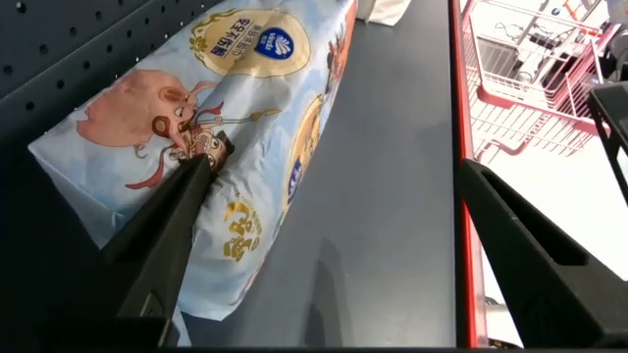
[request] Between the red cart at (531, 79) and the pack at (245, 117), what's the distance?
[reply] 1751 mm
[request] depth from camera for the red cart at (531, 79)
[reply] 1459 mm
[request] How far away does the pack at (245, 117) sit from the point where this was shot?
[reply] 126 mm
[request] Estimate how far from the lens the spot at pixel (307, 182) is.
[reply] 245 mm
